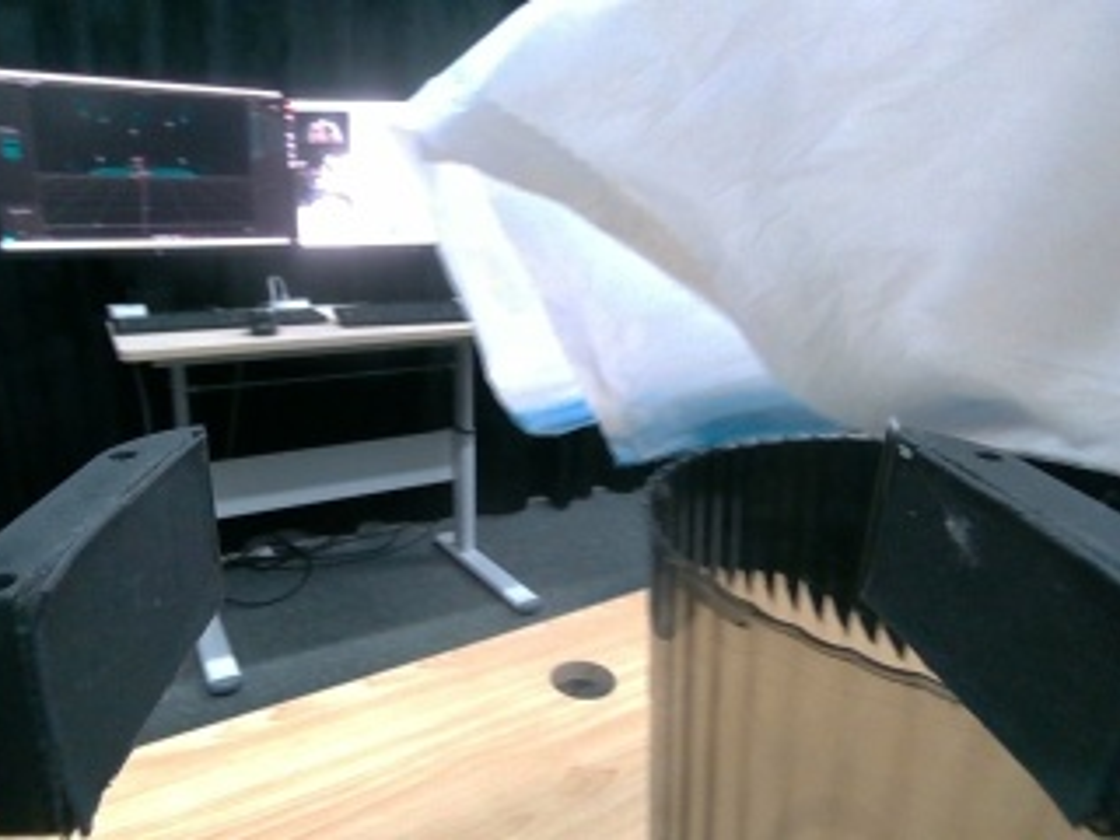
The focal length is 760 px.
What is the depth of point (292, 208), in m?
1.757
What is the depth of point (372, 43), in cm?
196.3
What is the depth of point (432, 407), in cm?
213.2
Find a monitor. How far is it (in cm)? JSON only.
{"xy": [138, 166], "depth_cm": 158.7}
